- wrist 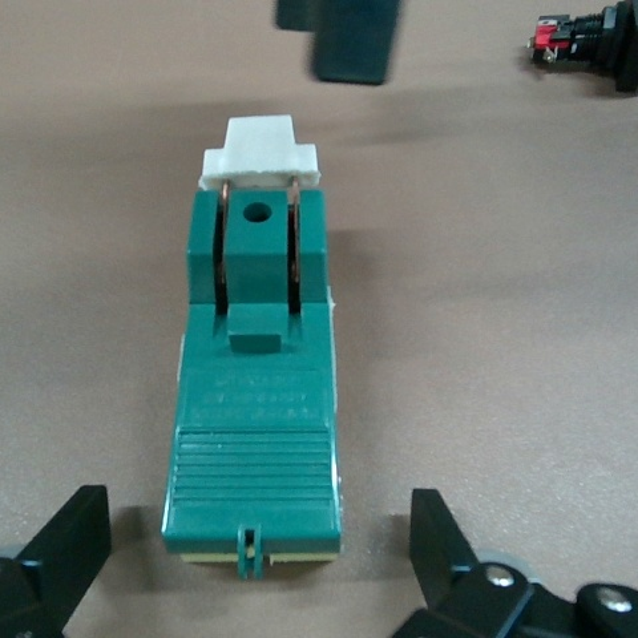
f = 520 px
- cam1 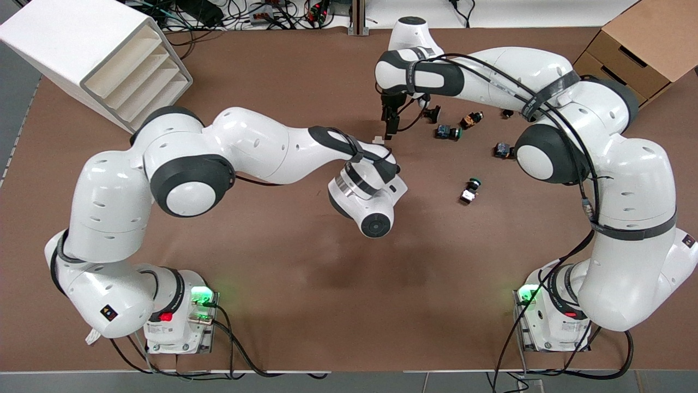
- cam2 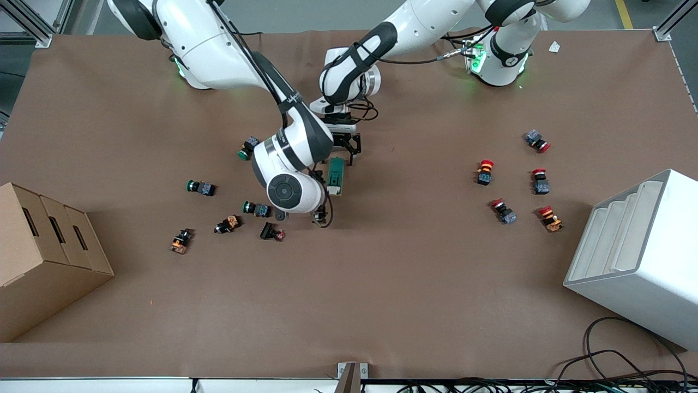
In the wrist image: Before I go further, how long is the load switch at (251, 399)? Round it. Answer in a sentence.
My estimate is 6 inches.
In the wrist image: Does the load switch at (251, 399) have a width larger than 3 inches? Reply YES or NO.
NO
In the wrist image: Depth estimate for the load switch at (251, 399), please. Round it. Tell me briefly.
Estimated at 5 inches.
